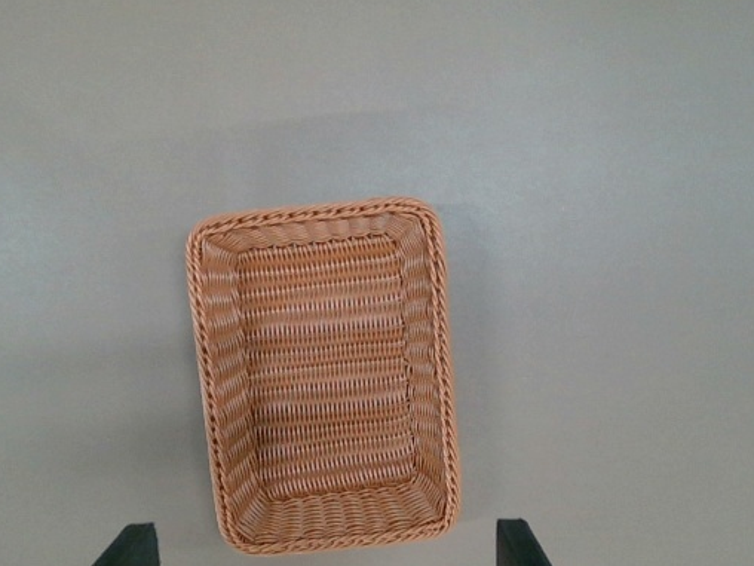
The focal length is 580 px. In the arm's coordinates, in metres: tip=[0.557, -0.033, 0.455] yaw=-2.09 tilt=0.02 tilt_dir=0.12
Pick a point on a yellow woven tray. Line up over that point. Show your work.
Yellow woven tray: at (321, 305)
Where the gripper would land: (356, 335)
Error right in the picture ≈ -0.036 m
Error up in the picture ≈ 0.033 m
Picture right, in the arm's axes = (cos(yaw), sin(yaw)) = (cos(-2.09), sin(-2.09)) = (-0.496, -0.868)
Picture up, in the arm's axes = (-sin(yaw), cos(yaw)) = (0.868, -0.496)
Move = error right · picture right + error up · picture up = -0.036 · (-0.496, -0.868) + 0.033 · (0.868, -0.496) = (0.046, 0.015) m
New position = tip + move = (0.557, -0.033) + (0.046, 0.015) = (0.603, -0.018) m
Distance to move = √(0.046² + 0.015²) = 0.048 m
Lined up before the move (within 0.02 m)? 0.048 ≥ 0.02, so no
